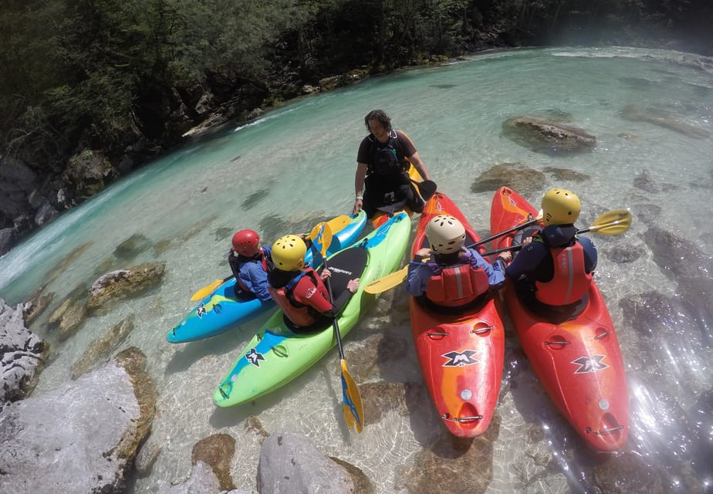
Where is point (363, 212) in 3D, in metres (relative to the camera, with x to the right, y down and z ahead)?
(0.09, -0.48, 5.08)

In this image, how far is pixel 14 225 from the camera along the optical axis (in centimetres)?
1709

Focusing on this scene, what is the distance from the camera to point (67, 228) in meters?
13.1

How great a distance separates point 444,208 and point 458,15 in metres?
26.1

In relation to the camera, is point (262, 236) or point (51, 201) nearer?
point (262, 236)

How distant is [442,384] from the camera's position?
2.80m

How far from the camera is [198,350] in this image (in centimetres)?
431

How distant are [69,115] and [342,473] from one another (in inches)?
819

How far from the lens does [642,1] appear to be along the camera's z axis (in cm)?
2417

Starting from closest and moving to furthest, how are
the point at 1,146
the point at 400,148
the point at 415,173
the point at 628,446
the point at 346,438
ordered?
the point at 628,446 < the point at 346,438 < the point at 400,148 < the point at 415,173 < the point at 1,146

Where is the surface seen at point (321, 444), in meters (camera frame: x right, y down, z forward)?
(-0.30, 1.67, 3.06)

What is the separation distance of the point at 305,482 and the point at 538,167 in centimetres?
586

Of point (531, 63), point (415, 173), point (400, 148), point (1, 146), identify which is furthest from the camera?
point (1, 146)

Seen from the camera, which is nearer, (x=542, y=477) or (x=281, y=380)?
(x=542, y=477)

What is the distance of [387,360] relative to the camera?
141 inches

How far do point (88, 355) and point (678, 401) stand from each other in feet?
21.2

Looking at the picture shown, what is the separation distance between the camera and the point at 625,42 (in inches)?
883

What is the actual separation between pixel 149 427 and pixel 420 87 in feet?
44.7

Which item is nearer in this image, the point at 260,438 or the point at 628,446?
the point at 628,446

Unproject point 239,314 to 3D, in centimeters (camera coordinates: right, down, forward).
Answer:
(-135, 78, 419)

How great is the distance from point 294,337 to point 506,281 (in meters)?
2.07

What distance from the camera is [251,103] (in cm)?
1862

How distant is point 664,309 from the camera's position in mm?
3430
